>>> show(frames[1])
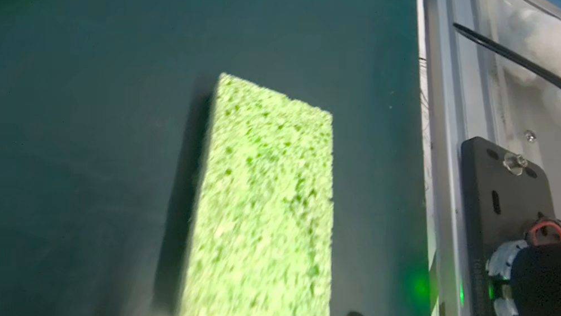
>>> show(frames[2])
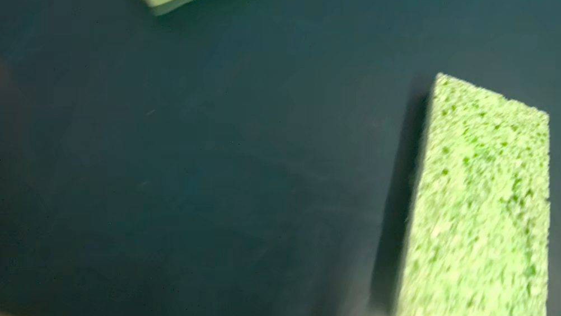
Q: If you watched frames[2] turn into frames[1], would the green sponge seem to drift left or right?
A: left
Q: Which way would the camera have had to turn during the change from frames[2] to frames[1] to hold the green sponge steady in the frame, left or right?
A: left
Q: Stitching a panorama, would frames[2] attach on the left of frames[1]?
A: yes
